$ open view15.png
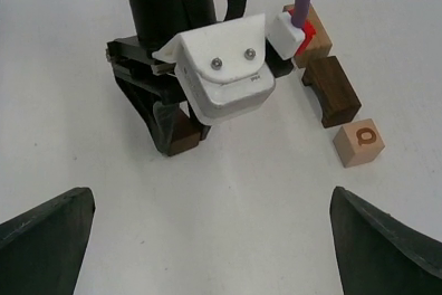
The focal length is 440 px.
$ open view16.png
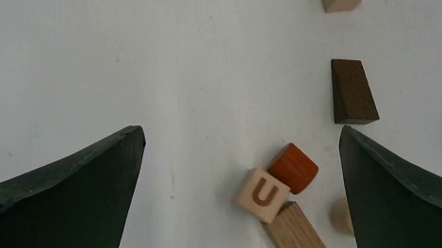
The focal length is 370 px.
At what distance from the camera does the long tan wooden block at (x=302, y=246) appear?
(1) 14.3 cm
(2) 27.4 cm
2

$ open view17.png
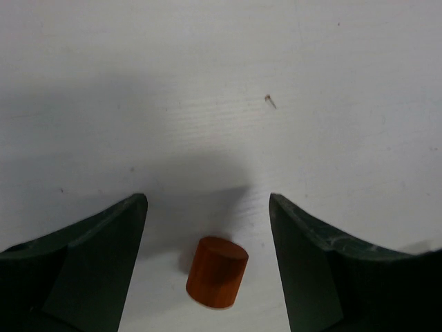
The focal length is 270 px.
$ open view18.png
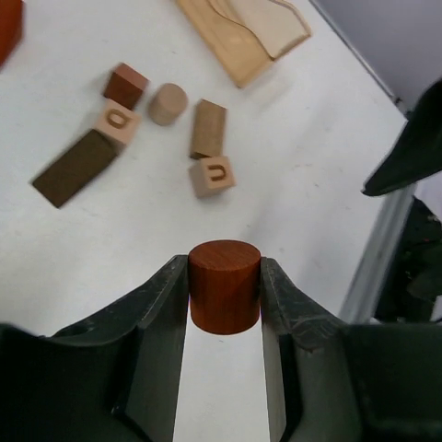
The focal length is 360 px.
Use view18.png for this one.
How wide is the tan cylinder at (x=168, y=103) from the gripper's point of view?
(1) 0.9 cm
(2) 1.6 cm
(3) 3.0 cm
3

